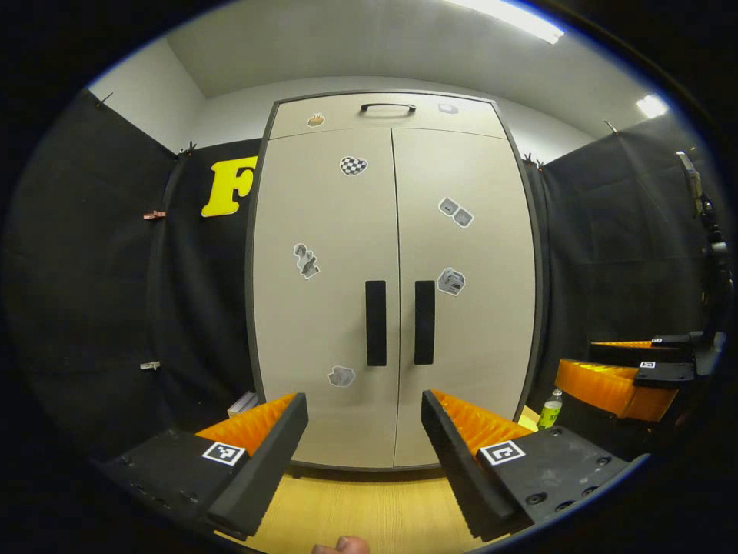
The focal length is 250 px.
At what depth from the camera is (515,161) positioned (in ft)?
1.273

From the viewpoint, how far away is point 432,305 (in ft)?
1.154

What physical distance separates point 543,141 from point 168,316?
2406 millimetres

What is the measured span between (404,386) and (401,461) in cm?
22.6

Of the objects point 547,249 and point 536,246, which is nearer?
point 536,246

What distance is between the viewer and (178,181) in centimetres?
85.7

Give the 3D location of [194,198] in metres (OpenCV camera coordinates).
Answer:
(-0.806, -0.421, 0.876)

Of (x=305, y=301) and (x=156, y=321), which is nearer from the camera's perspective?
(x=305, y=301)

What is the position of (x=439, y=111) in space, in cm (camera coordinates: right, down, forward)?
(15.4, -40.6, 40.2)

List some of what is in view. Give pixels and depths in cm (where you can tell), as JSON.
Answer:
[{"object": "yellowish wood floor", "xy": [365, 508]}, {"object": "shoe cabinet", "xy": [327, 308], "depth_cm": 39.3}, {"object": "black-and-white chequered sticker", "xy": [353, 165], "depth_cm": 40.3}]

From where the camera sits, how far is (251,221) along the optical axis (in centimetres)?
40.6

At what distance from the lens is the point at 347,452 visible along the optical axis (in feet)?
1.242

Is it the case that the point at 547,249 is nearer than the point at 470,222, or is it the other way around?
the point at 470,222

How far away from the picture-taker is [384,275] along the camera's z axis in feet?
1.286

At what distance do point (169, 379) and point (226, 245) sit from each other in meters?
0.769

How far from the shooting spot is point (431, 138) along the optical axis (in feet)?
1.312

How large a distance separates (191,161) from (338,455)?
148.8 cm

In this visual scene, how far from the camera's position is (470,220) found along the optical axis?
0.391 m
